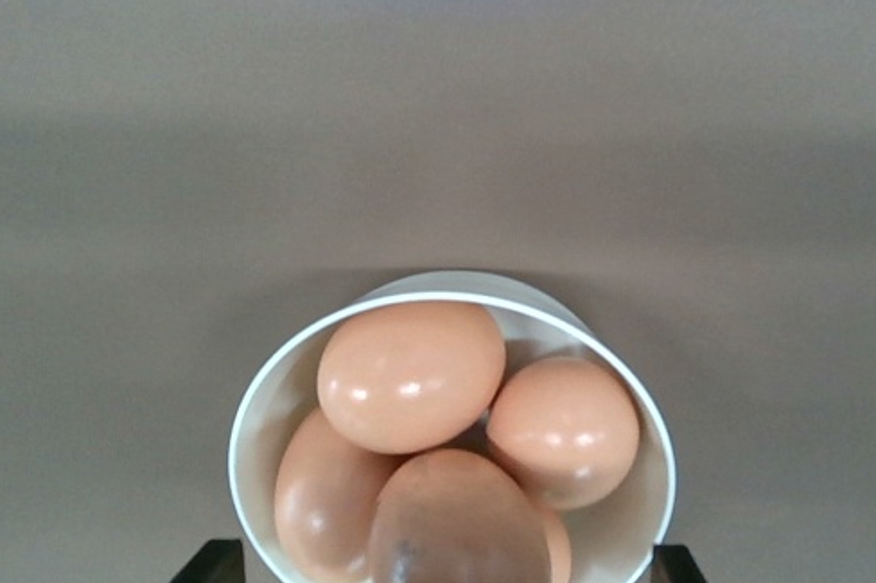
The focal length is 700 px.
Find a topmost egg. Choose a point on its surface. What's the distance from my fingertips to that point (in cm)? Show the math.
Where the fingertips would meet: at (453, 558), depth ≈ 16.4 cm
Topmost egg: at (462, 558), depth ≈ 15.6 cm
Forward = object depth - fingertip depth = 15.6 - 16.4 = -0.8 cm
Right of the fingertips ≈ 0.2 cm
Down from the fingertips ≈ -0.3 cm
Straight-line distance = √(forward² + right² + down²) = √((-0.8)² + 0.2² + (-0.3)²) = 0.9 cm
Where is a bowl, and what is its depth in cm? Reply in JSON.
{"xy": [625, 546], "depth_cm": 19.7}
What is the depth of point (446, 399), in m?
0.173
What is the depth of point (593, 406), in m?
0.178
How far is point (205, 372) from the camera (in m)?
0.226
